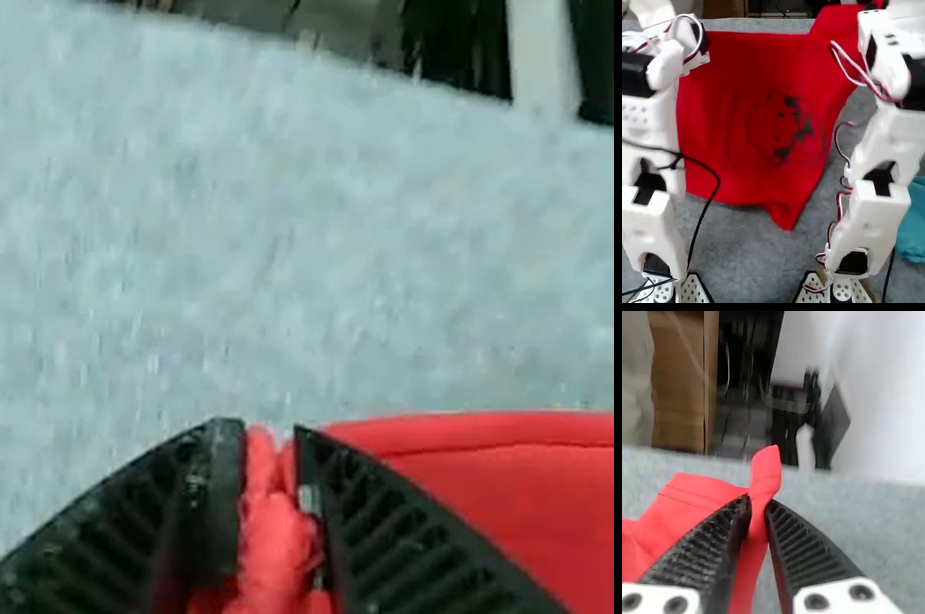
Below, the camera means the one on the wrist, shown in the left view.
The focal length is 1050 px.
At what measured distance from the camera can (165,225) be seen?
438 millimetres

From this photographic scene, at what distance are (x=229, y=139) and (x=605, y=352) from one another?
18.9 centimetres

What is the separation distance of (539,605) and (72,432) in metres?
0.31

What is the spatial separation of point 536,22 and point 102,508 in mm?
1175

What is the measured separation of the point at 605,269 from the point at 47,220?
0.814 ft

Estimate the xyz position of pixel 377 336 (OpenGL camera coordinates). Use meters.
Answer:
(0.029, -0.012, -0.435)

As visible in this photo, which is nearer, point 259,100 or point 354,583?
point 354,583

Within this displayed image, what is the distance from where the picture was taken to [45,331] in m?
0.41

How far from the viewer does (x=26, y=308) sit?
0.41m

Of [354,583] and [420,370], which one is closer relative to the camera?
[354,583]

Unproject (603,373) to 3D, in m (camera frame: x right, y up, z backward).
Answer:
(0.127, -0.028, -0.452)

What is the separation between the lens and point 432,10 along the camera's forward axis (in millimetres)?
1322

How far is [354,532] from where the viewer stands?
0.377 ft

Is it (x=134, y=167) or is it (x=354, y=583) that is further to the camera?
(x=134, y=167)

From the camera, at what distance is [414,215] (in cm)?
46.9

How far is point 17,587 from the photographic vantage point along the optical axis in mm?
101

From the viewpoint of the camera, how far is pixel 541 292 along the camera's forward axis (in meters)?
0.47

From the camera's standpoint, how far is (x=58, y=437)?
1.269 ft

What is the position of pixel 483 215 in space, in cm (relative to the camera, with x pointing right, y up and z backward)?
(8.0, 4.2, -47.8)

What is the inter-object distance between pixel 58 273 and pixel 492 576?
1.109 ft

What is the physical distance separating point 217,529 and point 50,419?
0.908 ft
